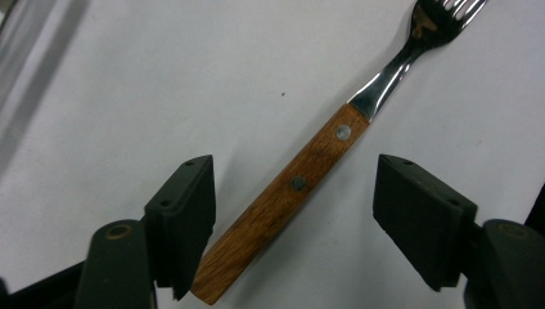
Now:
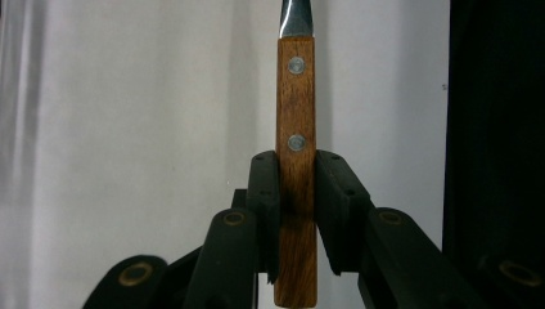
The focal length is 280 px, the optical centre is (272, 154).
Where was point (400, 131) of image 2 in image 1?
out of view
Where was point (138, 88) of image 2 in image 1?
out of view
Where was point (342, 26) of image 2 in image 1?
out of view
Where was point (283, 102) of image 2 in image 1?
moved
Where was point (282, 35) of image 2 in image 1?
moved
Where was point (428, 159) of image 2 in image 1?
out of view
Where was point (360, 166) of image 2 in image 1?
out of view
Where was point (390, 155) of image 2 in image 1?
out of view
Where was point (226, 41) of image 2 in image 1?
out of view
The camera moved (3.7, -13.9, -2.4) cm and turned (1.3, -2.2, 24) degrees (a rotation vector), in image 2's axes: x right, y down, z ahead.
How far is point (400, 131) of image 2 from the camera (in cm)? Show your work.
Same point in image 1: out of view, so can't triangulate
Depth by eye ≈ 14.6 cm
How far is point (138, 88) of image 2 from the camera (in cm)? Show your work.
Same point in image 1: out of view, so can't triangulate
Depth by eye ≈ 15.0 cm
